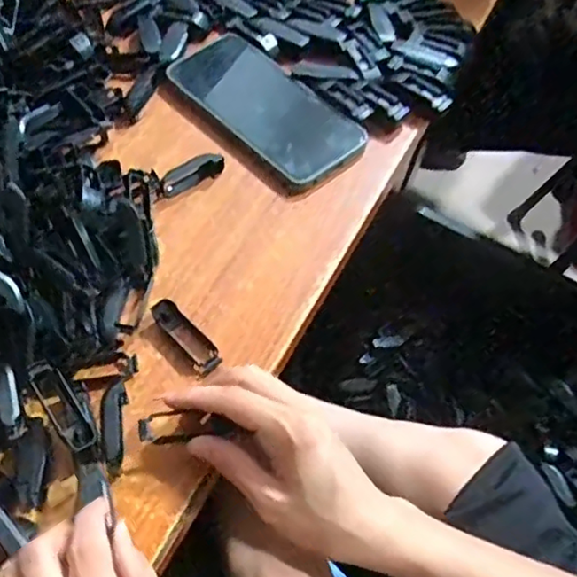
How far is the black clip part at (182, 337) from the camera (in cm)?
38.9
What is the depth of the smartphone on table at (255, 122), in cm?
48.3
